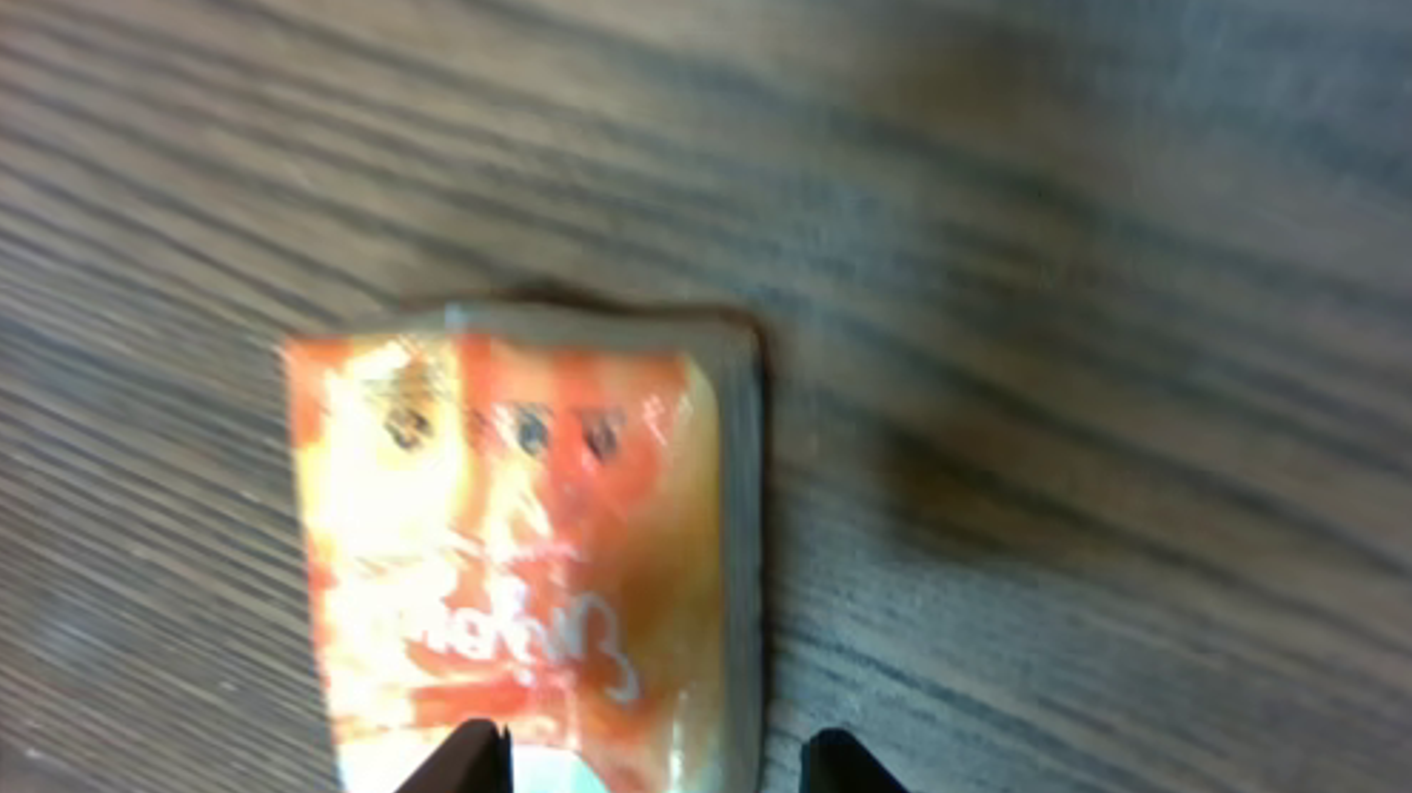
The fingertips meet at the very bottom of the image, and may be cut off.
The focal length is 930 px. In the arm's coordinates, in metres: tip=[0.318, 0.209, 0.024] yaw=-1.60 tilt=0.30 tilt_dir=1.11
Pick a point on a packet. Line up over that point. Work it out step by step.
Packet: at (531, 435)
Going straight down, the gripper lands at: (682, 729)
Gap right in the picture ≈ -0.017 m
Gap up in the picture ≈ 0.033 m
Picture right, in the arm's axes = (cos(yaw), sin(yaw)) = (cos(-1.60), sin(-1.60)) = (-0.029, -1.000)
Picture up, in the arm's axes = (-sin(yaw), cos(yaw)) = (1.000, -0.029)
Move = gap right * picture right + gap up * picture up = -0.017 * (-0.029, -1.000) + 0.033 * (1.000, -0.029) = (0.033, 0.016) m
New position = tip + move = (0.318, 0.209) + (0.033, 0.016) = (0.351, 0.225) m
Distance to move = sqrt(0.033^2 + 0.016^2) = 0.037 m
Lined up to begin with (within 0.02 m)? 0.037 >= 0.02, so no
